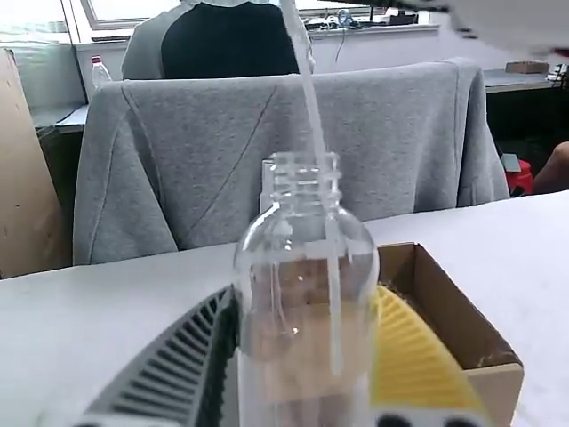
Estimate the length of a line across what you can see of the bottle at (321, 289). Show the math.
Actual size ≈ 4.1 cm
Opposite edges: (236, 289), (376, 289)
Size in pixels = 376 - 236 = 140 px
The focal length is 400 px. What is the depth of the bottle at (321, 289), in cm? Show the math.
Distance = focal length × actual size / size in pixels = 400 × 4.1 / 140 = 11.7 cm
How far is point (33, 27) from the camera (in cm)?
137.7
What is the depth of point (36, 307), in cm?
42.2
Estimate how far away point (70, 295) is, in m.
0.438
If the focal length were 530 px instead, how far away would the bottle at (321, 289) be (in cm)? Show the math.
Distance = focal length × actual size / size in pixels = 530 × 4.1 / 140 = 15.5 cm
